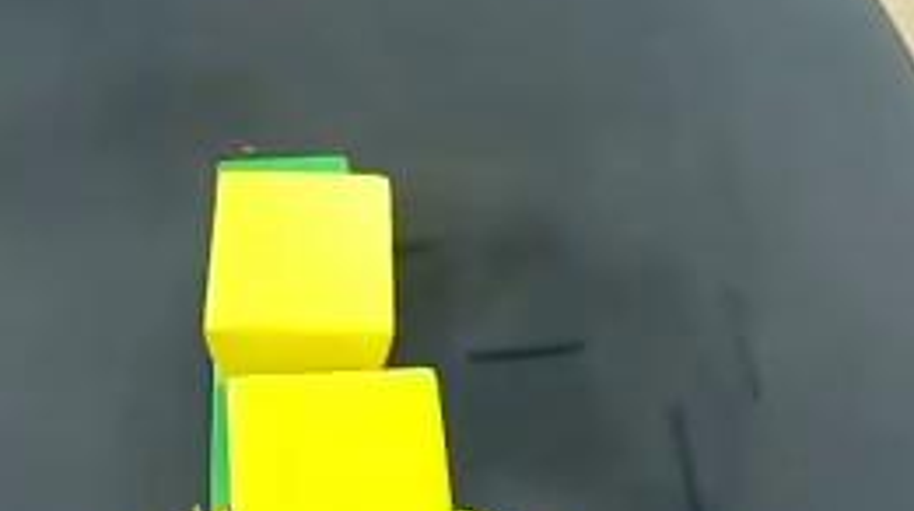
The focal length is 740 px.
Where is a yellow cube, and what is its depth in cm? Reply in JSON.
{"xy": [341, 505], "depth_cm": 9.8}
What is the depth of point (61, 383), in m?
0.194
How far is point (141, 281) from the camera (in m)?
0.210
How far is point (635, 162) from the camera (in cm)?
24.6
